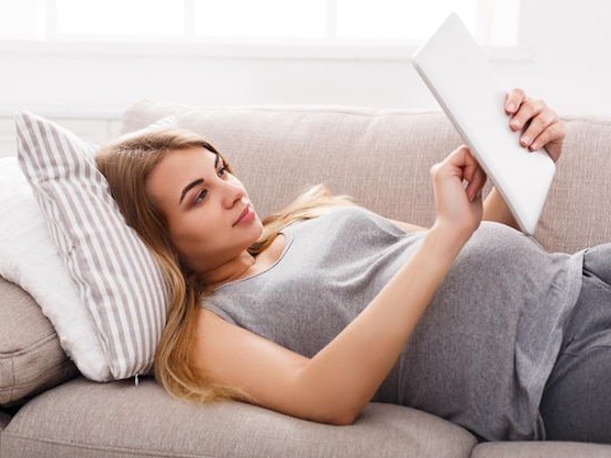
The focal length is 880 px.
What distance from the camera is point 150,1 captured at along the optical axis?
9.76 ft

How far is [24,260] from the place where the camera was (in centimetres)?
150

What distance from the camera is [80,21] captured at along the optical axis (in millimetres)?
2985

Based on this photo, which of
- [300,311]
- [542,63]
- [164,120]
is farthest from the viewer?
[542,63]

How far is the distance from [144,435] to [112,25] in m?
2.03

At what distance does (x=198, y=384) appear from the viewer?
53.4 inches

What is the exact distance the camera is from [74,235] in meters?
1.47

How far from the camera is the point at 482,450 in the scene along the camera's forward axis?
1.25 metres

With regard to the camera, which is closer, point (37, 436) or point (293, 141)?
point (37, 436)

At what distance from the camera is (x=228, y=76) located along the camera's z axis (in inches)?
108

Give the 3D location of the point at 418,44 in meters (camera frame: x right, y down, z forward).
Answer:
(0.35, -0.58, 2.76)

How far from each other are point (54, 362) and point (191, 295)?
10.0 inches

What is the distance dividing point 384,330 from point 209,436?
29 cm

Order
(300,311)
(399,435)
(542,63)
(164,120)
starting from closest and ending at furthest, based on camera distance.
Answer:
(399,435) → (300,311) → (164,120) → (542,63)

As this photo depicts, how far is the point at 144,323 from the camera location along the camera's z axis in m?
1.43

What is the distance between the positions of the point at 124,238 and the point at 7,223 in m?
0.23

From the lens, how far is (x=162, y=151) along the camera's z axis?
1.56 meters

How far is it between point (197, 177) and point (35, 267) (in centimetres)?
32

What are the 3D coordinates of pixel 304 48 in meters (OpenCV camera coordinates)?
(0.00, -0.55, 2.69)

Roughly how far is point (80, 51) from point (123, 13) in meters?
0.31

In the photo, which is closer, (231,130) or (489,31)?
(231,130)

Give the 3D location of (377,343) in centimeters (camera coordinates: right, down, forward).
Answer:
(10, 17, 128)
